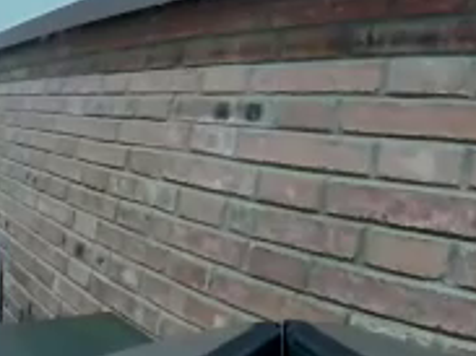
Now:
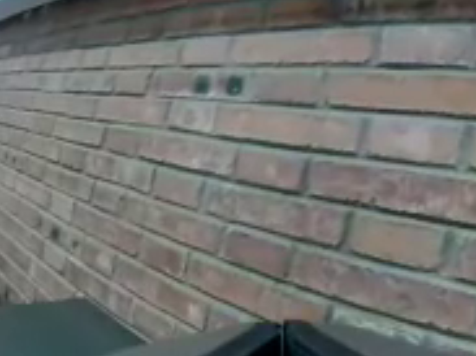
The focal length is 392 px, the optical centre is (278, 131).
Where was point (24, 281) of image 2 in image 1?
[48, 297]
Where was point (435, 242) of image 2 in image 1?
[441, 254]
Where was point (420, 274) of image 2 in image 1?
[427, 283]
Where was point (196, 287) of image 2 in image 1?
[221, 299]
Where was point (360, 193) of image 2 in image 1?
[372, 211]
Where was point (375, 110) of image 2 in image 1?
[385, 135]
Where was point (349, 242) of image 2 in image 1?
[364, 256]
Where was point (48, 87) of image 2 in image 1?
[68, 110]
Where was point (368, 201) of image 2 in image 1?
[379, 218]
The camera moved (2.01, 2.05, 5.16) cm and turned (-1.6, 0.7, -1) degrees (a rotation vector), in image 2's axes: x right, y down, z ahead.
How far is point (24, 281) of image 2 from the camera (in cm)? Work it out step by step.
Match in image 1: (48, 297)
Lens distortion: too large to triangulate
Estimated depth ≈ 87.2 cm
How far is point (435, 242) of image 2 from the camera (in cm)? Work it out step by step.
Match in image 1: (441, 254)
Lens distortion: too large to triangulate
Estimated depth ≈ 40.5 cm
